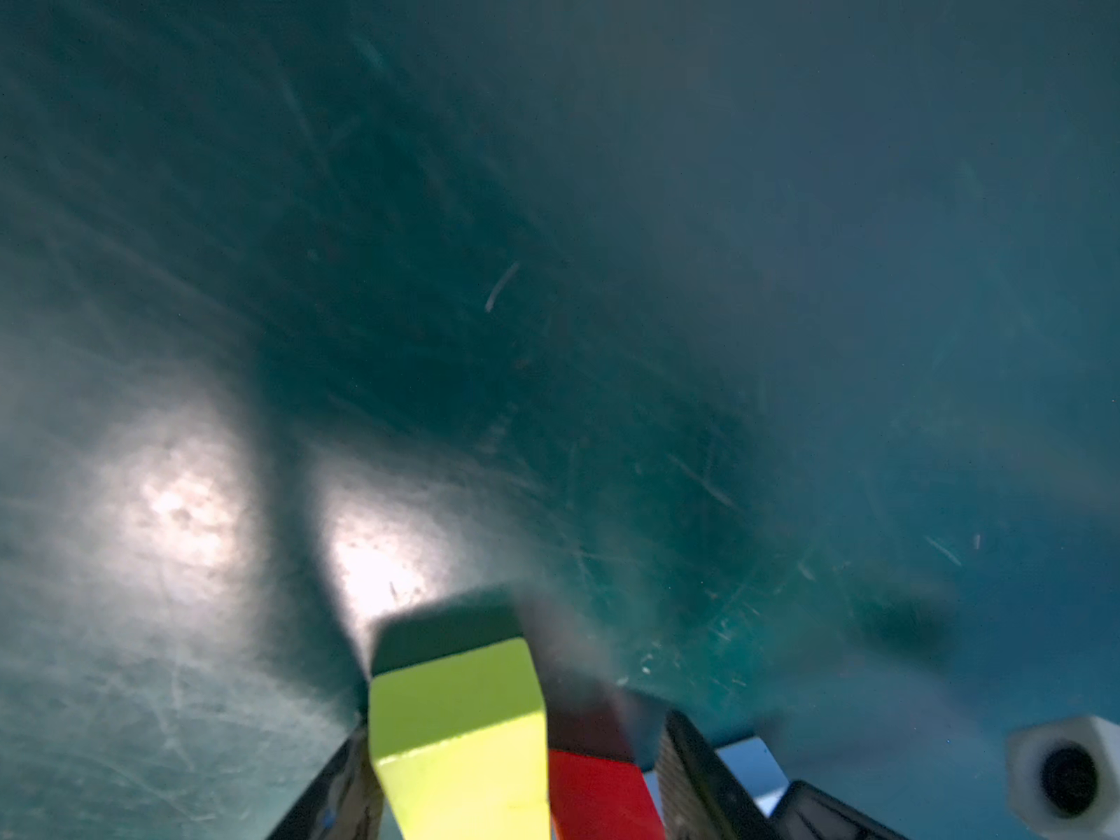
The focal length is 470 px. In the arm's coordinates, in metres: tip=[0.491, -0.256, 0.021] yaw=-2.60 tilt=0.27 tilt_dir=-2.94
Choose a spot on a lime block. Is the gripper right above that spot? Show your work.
Lime block: pixel (460, 727)
Where the gripper would land: (525, 702)
Gap right in the image ≈ -0.013 m
Gap up in the image ≈ 0.014 m (measured in the arm's xy plane; from this camera angle, the point appears below the landing spot)
Image right, in the arm's axes = (cos(yaw), sin(yaw)) = (cos(-2.60), sin(-2.60)) = (-0.857, -0.516)
Image up, in the arm's axes = (-sin(yaw), cos(yaw)) = (0.516, -0.857)
Move = gap right * image right + gap up * image up = -0.013 * (-0.857, -0.516) + 0.014 * (0.516, -0.857) = (0.018, -0.005) m
Goal = tip + move = (0.491, -0.256) + (0.018, -0.005) = (0.509, -0.261) m
Distance to move = sqrt(0.018^2 + (-0.005)^2) = 0.019 m
Lined up (within 0.02 m)? 0.019 < 0.02, so yes
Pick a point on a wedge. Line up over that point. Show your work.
Wedge: pixel (596, 793)
Where the gripper would land: (525, 702)
Gap right in the image ≈ 0.018 m
Gap up in the image ≈ -0.039 m
Image right, in the arm's axes = (cos(yaw), sin(yaw)) = (cos(-2.60), sin(-2.60)) = (-0.857, -0.516)
Image up, in the arm's axes = (-sin(yaw), cos(yaw)) = (0.516, -0.857)
Move = gap right * image right + gap up * image up = 0.018 * (-0.857, -0.516) + (-0.039) * (0.516, -0.857) = (-0.036, 0.024) m
Goal = tip + move = (0.491, -0.256) + (-0.036, 0.024) = (0.455, -0.232) m
Distance to move = sqrt((-0.036)^2 + 0.024^2) = 0.043 m
Lined up before moving (within 0.02 m)? 0.043 >= 0.02, so no
